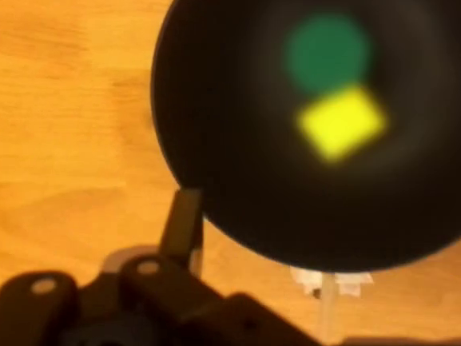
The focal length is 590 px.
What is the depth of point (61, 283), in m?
0.108
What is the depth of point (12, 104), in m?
0.365
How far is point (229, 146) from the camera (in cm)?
32.2
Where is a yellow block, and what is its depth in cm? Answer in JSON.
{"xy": [343, 121], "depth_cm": 32.9}
